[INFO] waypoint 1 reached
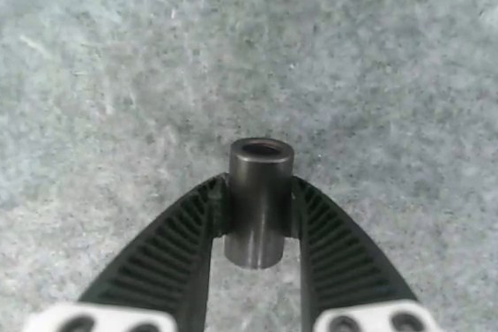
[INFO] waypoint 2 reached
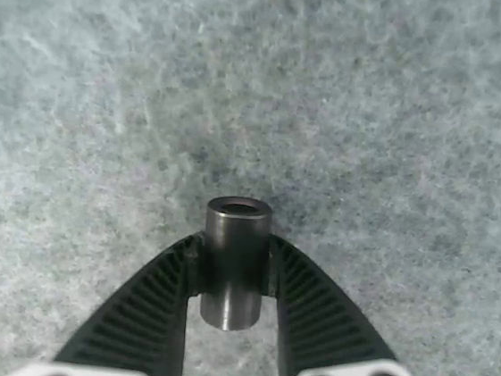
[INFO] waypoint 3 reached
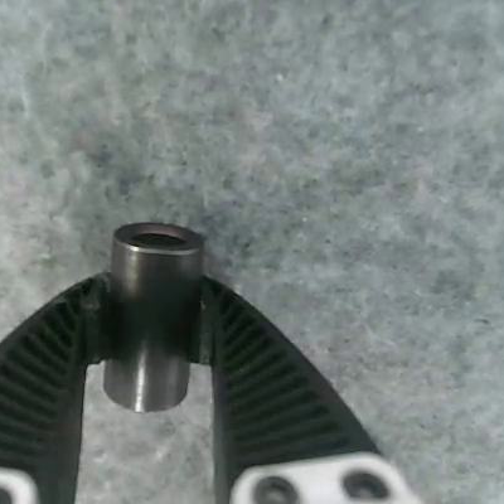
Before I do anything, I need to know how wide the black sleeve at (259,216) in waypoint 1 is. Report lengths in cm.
1.8 centimeters
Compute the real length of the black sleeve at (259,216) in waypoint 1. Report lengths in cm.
3.8 centimeters
